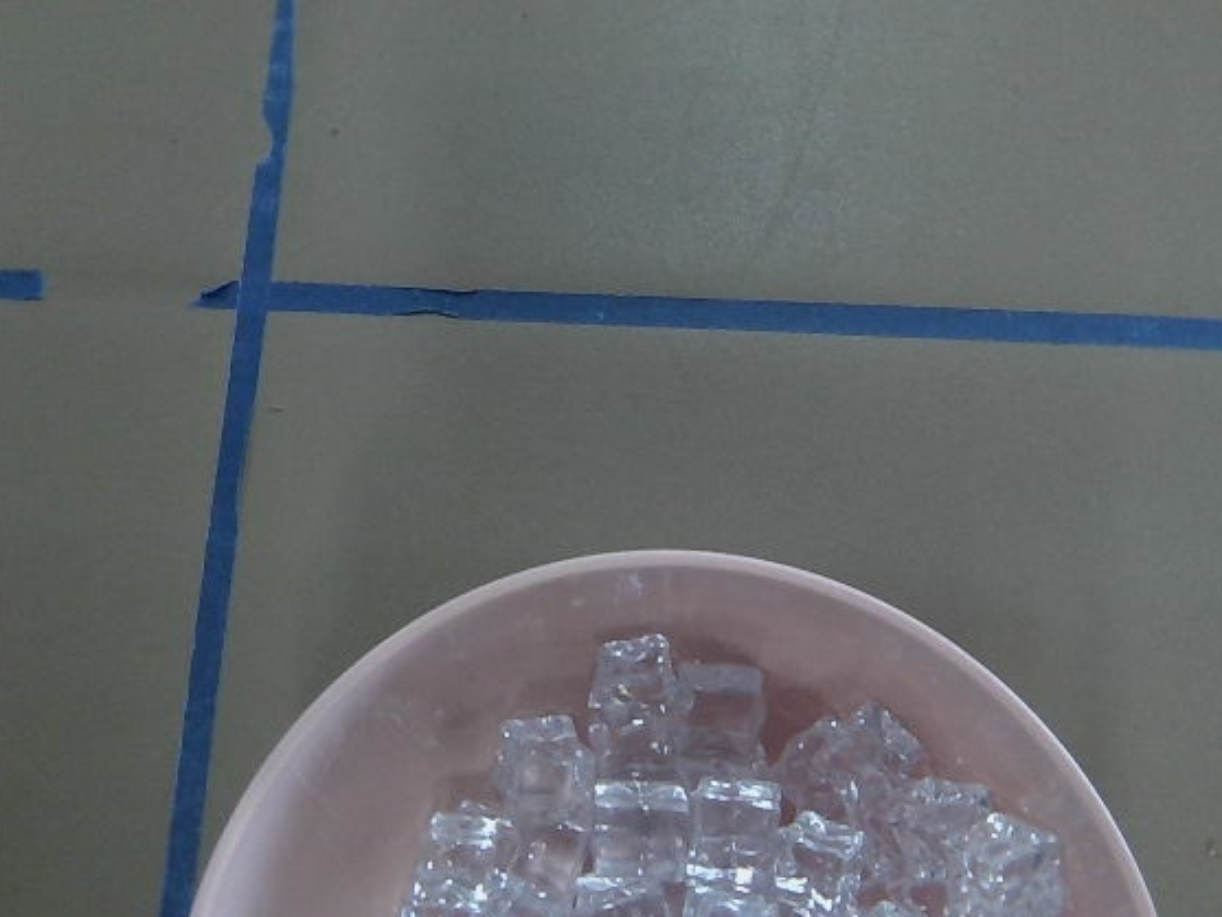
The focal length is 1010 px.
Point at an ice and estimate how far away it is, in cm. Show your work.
Location: (643, 817)
Edges: (641, 782), (641, 876)
Size in pixels = 876 - 782 = 94 px
Real size ≈ 2.3 cm
Depth = focal length * real size / size in pixels = 1010 * 2.3 / 94 = 24.7 cm
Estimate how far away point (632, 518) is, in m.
0.319
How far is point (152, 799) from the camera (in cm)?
31.4
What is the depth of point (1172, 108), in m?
0.328
